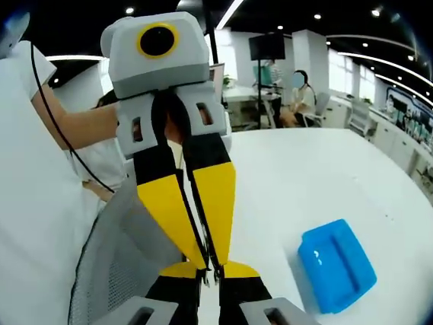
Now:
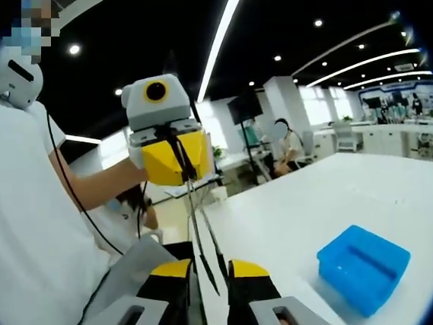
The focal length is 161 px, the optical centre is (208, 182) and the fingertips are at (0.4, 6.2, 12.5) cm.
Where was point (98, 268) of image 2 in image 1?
[87, 221]
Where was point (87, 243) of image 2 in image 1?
[75, 192]
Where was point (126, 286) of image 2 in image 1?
[117, 233]
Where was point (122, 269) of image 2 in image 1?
[112, 215]
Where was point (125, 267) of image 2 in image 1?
[114, 213]
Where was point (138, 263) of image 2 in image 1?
[128, 206]
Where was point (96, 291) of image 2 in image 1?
[86, 242]
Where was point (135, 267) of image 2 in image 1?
[124, 211]
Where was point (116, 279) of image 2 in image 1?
[107, 228]
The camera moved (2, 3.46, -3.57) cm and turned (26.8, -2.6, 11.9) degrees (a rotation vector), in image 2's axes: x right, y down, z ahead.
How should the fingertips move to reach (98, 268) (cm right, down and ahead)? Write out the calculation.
In image 1: (87, 221)
Lens distortion: too large to triangulate
Estimated depth ≈ 18.4 cm
Right of the camera ≈ -17.5 cm
Down from the camera ≈ 13.6 cm
From the fingertips = (right, down, depth) - fingertips = (-17.5, 13.6, 18.4) - (0.4, 6.2, 12.5) = (-17.9, 7.4, 5.9) cm
Is that point where the fingertips would close? no
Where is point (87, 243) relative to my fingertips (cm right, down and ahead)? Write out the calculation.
In image 1: (75, 192)
Lens distortion: too large to triangulate
Estimated depth ≈ 20.1 cm
Right of the camera ≈ -20.4 cm
Down from the camera ≈ 10.2 cm
From the fingertips = (right, down, depth) - fingertips = (-20.4, 10.2, 20.1) - (0.4, 6.2, 12.5) = (-20.8, 4.0, 7.6) cm
Is that point where the fingertips would close? no
